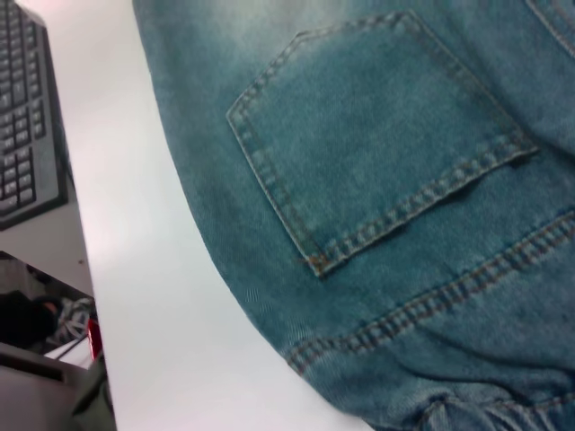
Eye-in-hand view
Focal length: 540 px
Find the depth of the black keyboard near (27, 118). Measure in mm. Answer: 712
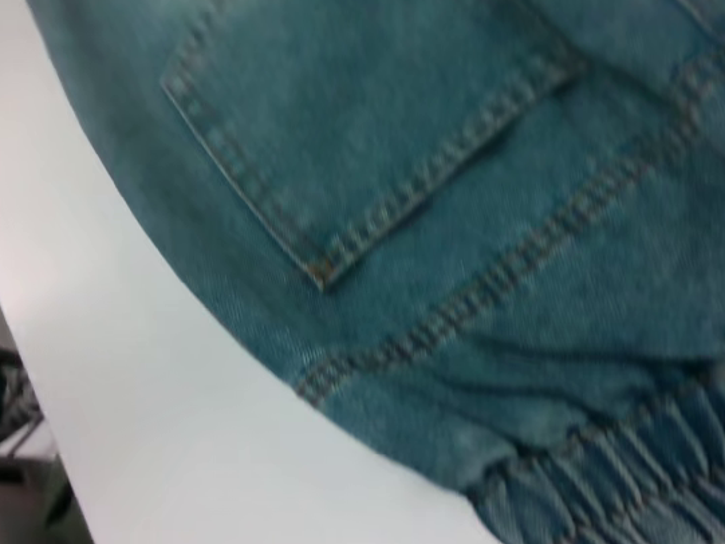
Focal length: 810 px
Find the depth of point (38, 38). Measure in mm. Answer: 365
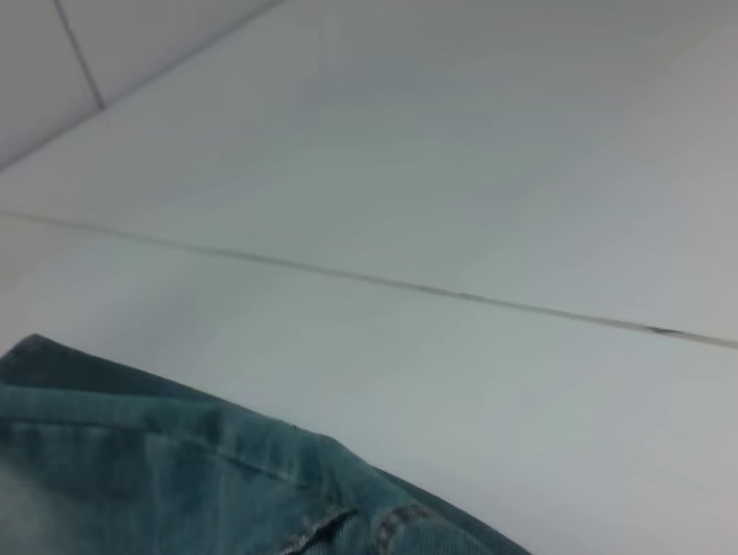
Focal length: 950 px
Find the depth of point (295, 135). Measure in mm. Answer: 815
